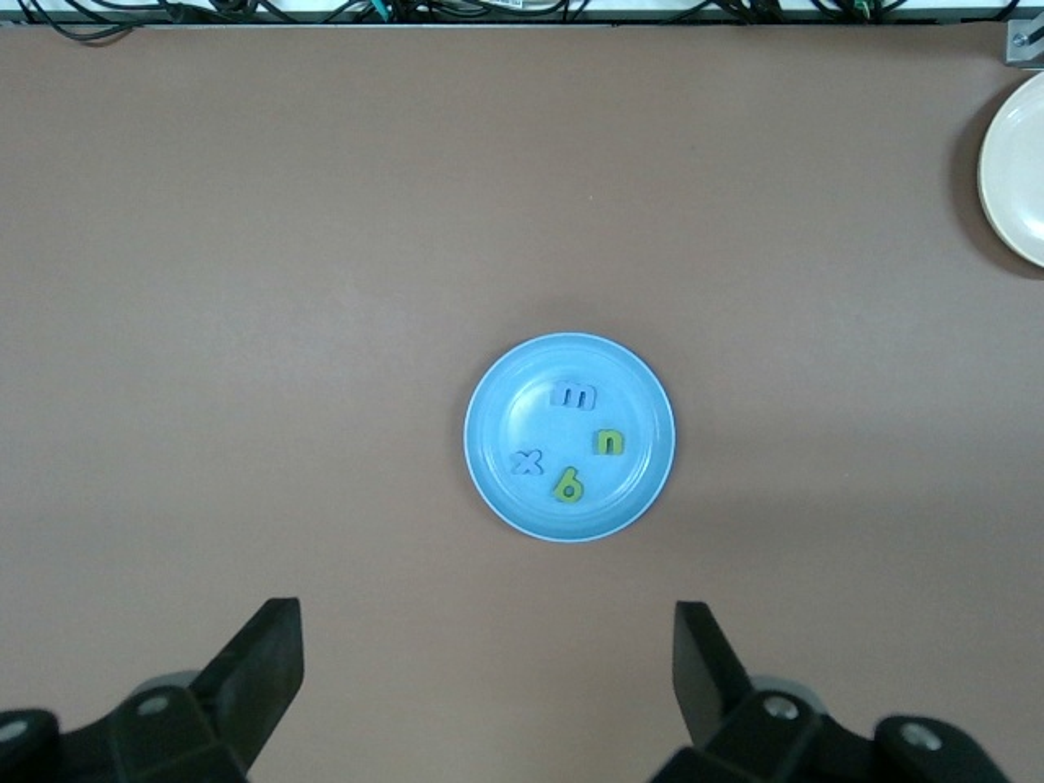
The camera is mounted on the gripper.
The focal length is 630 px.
The blue plate at (506, 416) less wide than 29 centimeters?
(A) Yes
(B) No
A
How far away does the blue plate at (506, 416) sit from the point where this was shot?
(A) 93.6 centimeters
(B) 62.0 centimeters
(C) 41.1 centimeters
(D) 141.2 centimeters
B
I'd like the distance from the camera to the cream-white plate at (1018, 172).
(A) 60.5 centimeters
(B) 118.5 centimeters
(C) 454.6 centimeters
(D) 232.1 centimeters
A
